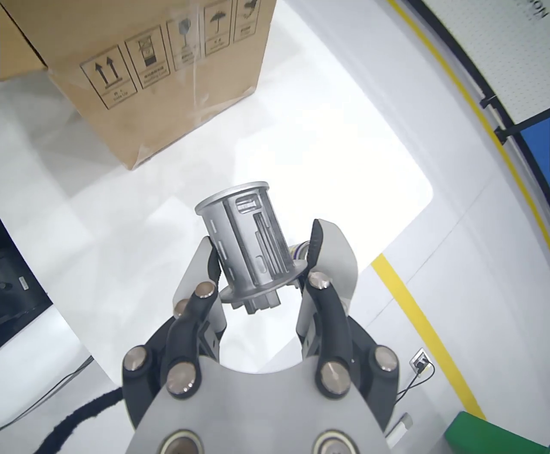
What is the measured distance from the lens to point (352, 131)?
372 millimetres

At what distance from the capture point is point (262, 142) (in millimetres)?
330

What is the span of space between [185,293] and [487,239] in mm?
1969

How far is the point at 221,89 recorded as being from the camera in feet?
0.920

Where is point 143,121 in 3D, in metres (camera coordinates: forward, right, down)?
(0.230, -0.145, -0.126)

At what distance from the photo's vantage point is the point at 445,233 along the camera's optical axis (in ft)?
4.010

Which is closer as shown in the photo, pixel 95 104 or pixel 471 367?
pixel 95 104

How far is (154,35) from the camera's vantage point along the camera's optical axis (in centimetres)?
16.0

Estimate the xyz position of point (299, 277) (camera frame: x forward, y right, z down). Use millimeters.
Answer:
(106, 15, 25)

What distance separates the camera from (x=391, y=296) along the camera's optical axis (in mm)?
1047

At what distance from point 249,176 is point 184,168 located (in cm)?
9.6

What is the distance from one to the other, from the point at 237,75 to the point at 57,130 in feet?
0.864

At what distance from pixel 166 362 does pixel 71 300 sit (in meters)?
0.278

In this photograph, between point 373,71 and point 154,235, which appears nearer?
point 154,235

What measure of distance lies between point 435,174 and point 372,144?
127.8 centimetres

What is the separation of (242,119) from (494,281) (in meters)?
1.893

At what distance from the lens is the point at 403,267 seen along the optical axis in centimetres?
109.8

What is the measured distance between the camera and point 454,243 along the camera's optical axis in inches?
48.42

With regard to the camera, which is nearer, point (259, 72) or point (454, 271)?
point (259, 72)

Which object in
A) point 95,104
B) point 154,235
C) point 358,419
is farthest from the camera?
point 154,235

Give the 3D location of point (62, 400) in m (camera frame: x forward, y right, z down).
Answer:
(0.666, -0.730, 0.600)

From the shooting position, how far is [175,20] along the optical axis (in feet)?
0.526

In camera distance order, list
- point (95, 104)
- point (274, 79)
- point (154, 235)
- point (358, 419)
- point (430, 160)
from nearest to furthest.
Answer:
point (358, 419) → point (95, 104) → point (154, 235) → point (274, 79) → point (430, 160)
